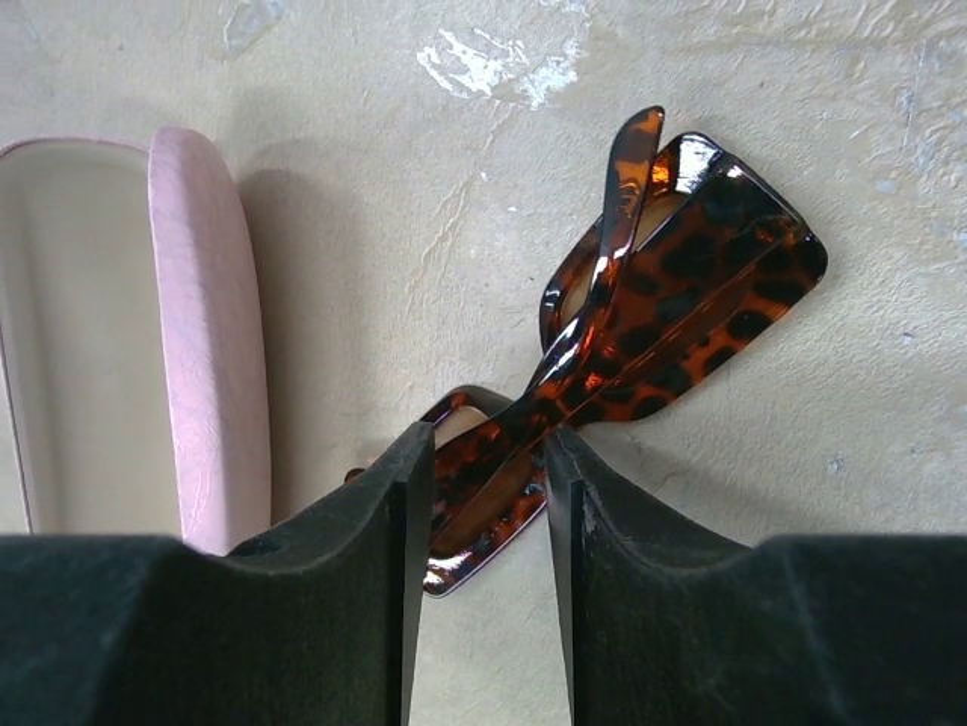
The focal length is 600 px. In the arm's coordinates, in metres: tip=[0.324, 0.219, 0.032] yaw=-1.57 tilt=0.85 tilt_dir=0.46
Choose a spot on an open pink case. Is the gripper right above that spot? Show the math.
Open pink case: at (213, 303)
Going straight down, the gripper lands at: (496, 430)
Gap right in the picture ≈ -0.066 m
Gap up in the picture ≈ 0.033 m
Picture right, in the arm's axes = (cos(yaw), sin(yaw)) = (cos(-1.57), sin(-1.57)) = (0.001, -1.000)
Picture up, in the arm's axes = (-sin(yaw), cos(yaw)) = (1.000, 0.001)
Move = gap right × picture right + gap up × picture up = -0.066 × (0.001, -1.000) + 0.033 × (1.000, 0.001) = (0.033, 0.066) m
New position = tip + move = (0.324, 0.219) + (0.033, 0.066) = (0.357, 0.285) m
Length of the move = √(0.033² + 0.066²) = 0.074 m
Lined up (within 0.02 m)? 0.074 ≥ 0.02, so no
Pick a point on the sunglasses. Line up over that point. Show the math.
Sunglasses: at (680, 289)
Going straight down, the gripper lands at: (496, 430)
Gap right in the picture ≈ 0.044 m
Gap up in the picture ≈ 0.036 m
Picture right, in the arm's axes = (cos(yaw), sin(yaw)) = (cos(-1.57), sin(-1.57)) = (0.001, -1.000)
Picture up, in the arm's axes = (-sin(yaw), cos(yaw)) = (1.000, 0.001)
Move = gap right × picture right + gap up × picture up = 0.044 × (0.001, -1.000) + 0.036 × (1.000, 0.001) = (0.036, -0.044) m
New position = tip + move = (0.324, 0.219) + (0.036, -0.044) = (0.360, 0.175) m
Length of the move = √(0.036² + (-0.044)²) = 0.057 m
Lined up before the move (within 0.02 m)? 0.057 ≥ 0.02, so no
